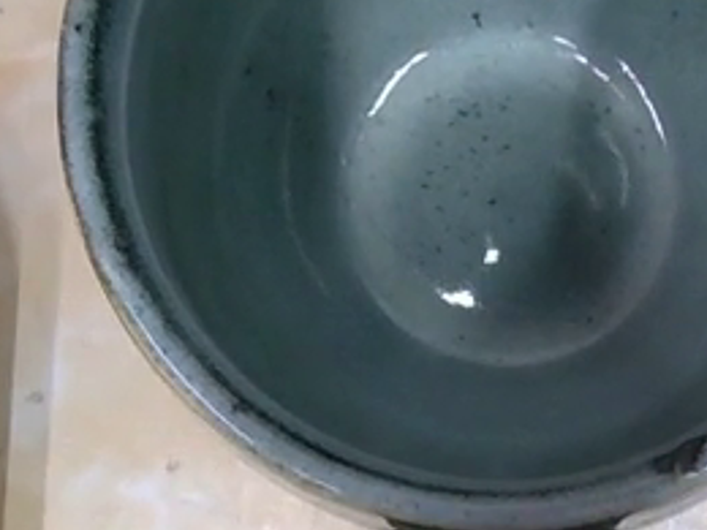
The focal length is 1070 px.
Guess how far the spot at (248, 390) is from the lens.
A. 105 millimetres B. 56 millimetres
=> A
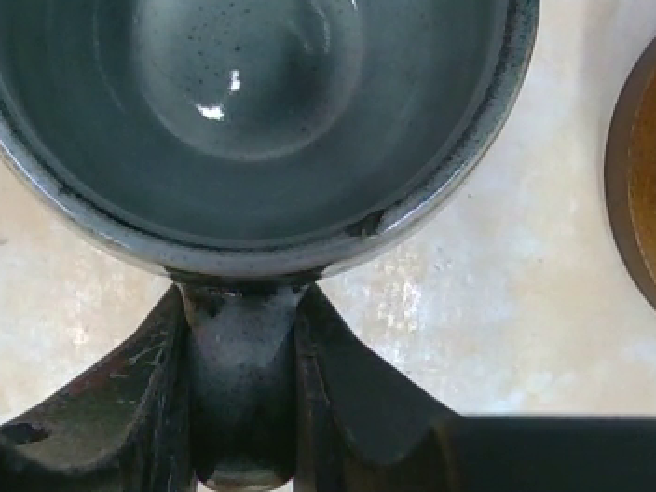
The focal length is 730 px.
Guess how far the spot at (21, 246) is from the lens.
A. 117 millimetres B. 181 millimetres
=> B
